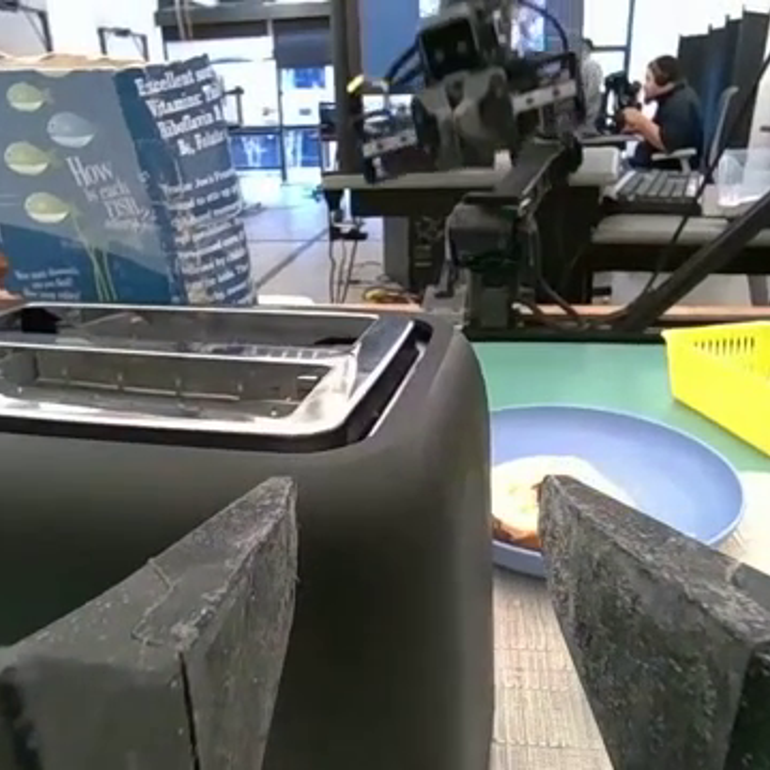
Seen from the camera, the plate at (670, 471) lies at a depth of 0.451 m.
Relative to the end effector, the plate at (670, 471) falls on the right.
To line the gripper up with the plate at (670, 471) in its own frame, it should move 0.185 m to the right and 0.147 m down.
